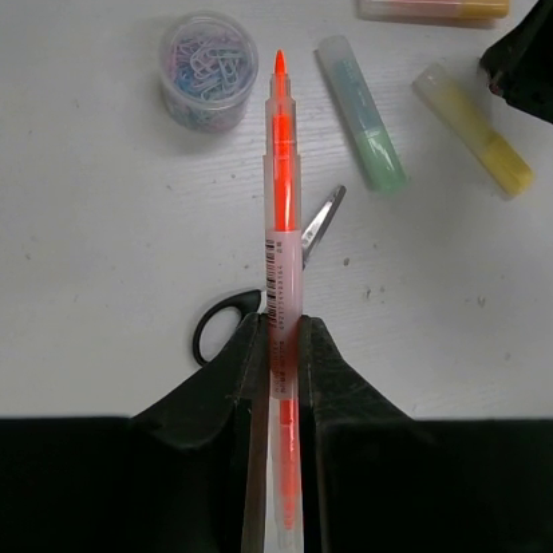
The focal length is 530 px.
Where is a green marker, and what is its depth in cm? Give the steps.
Pixel: (363, 115)
Edge pixels: (326, 39), (391, 191)
Apparent size = √((391 - 326)² + (191 - 39)²) = 165 px
Actual size ≈ 11.8 cm
Distance from the camera = focal length × actual size / apparent size = 530 × 11.8 / 165 = 37.9 cm
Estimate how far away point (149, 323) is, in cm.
33.9
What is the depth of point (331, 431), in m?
0.035
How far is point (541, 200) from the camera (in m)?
0.410
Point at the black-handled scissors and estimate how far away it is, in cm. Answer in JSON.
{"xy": [323, 221], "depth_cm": 37.0}
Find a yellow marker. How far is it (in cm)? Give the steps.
Pixel: (471, 127)
Edge pixels: (423, 72), (527, 188)
Apparent size = √((527 - 423)² + (188 - 72)²) = 156 px
Actual size ≈ 11.6 cm
Distance from the camera = focal length × actual size / apparent size = 530 × 11.6 / 156 = 39.4 cm
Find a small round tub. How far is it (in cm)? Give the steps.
Pixel: (206, 54)
Edge pixels: (208, 12), (208, 131)
Apparent size = 131 - 12 = 119 px
Actual size ≈ 7.1 cm
Distance from the camera = focal length × actual size / apparent size = 530 × 7.1 / 119 = 31.6 cm
